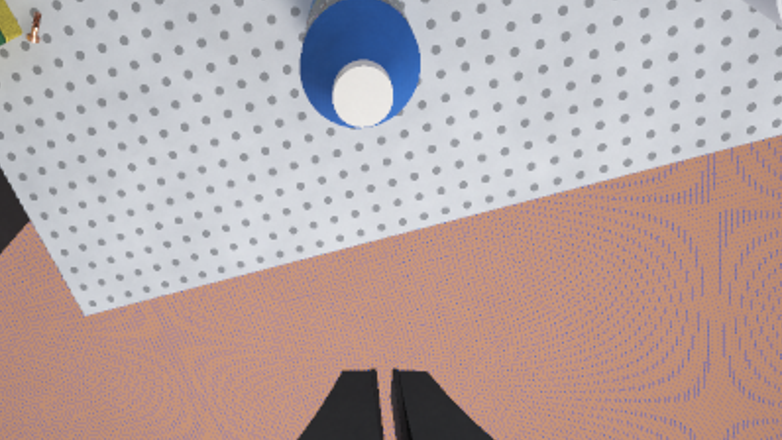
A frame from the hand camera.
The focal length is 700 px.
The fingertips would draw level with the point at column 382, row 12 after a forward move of 325 millimetres.
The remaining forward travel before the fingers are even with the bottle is 301 millimetres.
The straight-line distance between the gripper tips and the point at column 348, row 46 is 302 millimetres.
